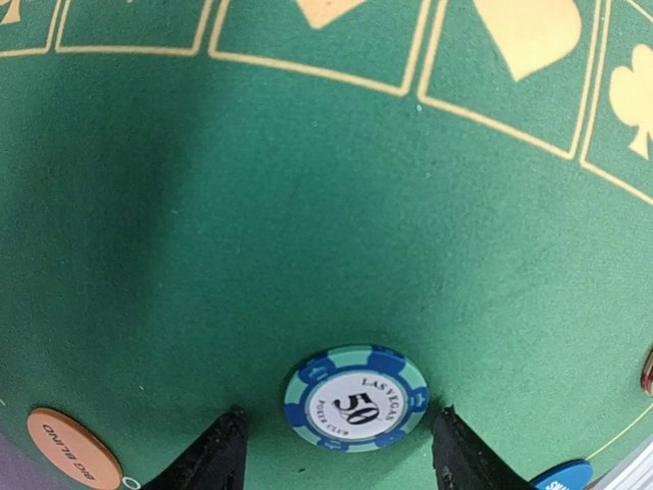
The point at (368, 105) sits sixty-six millimetres from the camera.
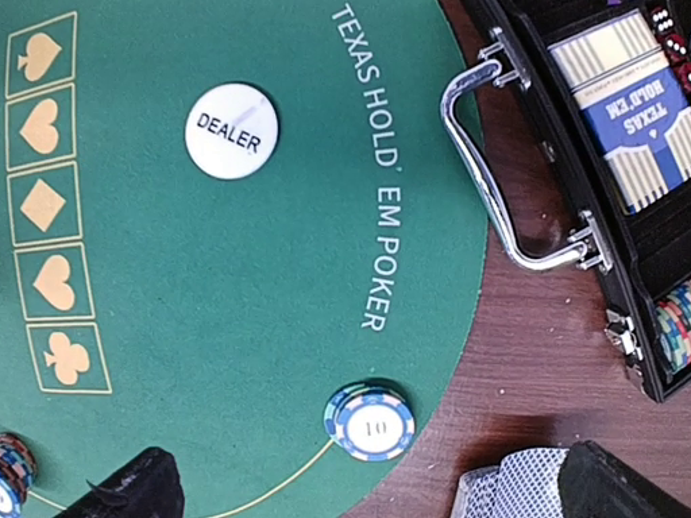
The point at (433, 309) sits two hundred twenty-four millimetres from the camera.
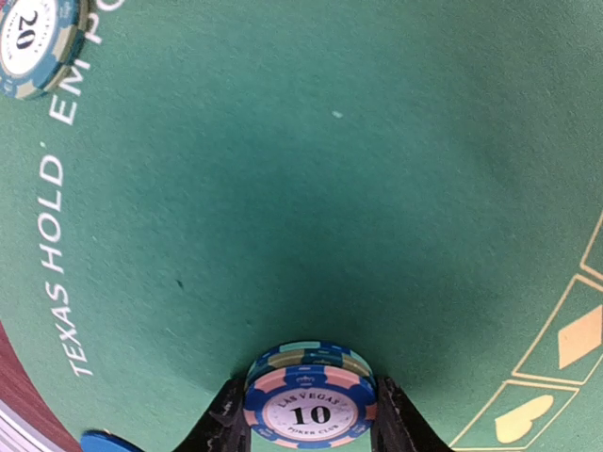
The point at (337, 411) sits eighty millimetres from the camera.
